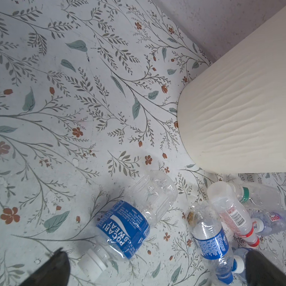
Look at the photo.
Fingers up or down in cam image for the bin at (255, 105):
up
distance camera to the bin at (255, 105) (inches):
10
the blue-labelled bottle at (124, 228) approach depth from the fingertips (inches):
4
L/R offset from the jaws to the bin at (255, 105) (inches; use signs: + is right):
5
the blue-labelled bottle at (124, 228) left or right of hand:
left
